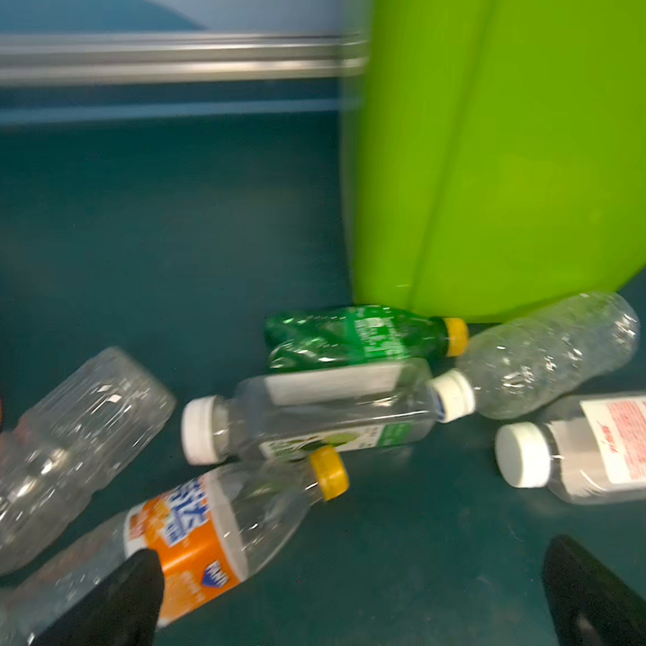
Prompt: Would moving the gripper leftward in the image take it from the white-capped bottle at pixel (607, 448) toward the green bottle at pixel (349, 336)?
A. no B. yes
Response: B. yes

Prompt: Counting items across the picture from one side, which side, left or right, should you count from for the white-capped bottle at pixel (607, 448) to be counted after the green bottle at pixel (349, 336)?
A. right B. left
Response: B. left

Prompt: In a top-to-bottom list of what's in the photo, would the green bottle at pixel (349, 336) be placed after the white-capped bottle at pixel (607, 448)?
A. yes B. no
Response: B. no

